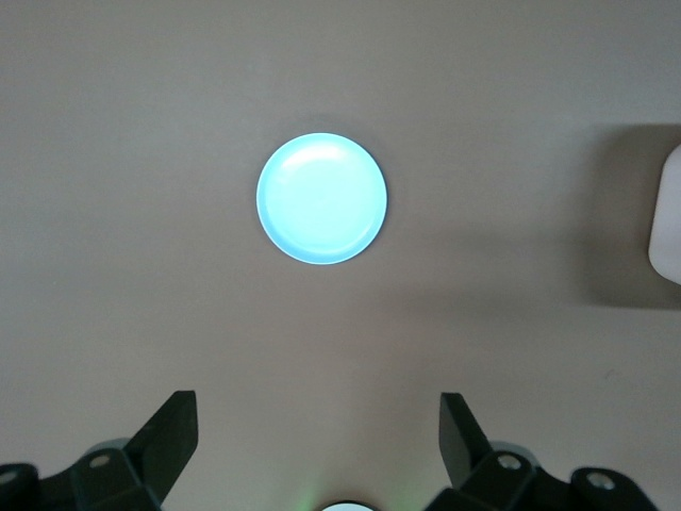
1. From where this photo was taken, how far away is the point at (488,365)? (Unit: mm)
637 mm
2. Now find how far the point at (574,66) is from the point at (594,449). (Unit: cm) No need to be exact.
58 cm
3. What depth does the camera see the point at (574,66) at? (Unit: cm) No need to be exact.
55 cm
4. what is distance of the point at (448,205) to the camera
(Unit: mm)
594 mm
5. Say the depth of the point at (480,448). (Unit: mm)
115 mm
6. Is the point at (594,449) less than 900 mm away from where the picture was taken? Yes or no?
Yes
